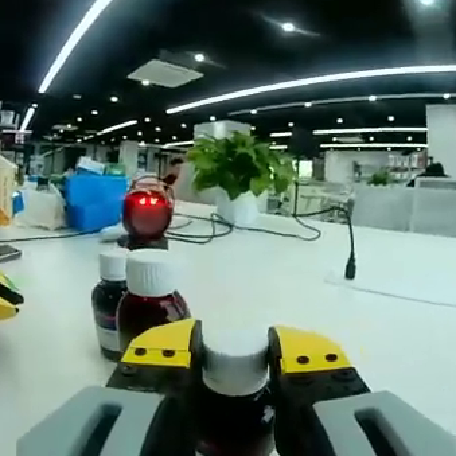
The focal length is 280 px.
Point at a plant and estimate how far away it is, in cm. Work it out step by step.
Position in the image: (236, 164)
Endpoints: (195, 171), (288, 158)
Size in the image = √((288 - 195)² + (171 - 158)²) = 94 px
True size ≈ 30.6 cm
Depth = focal length × true size / size in the image = 280 × 30.6 / 94 = 91.1 cm
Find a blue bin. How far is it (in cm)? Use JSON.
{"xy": [92, 195], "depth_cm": 65.0}
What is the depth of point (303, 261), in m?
0.552
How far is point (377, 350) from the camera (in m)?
0.228
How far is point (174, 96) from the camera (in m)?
5.016
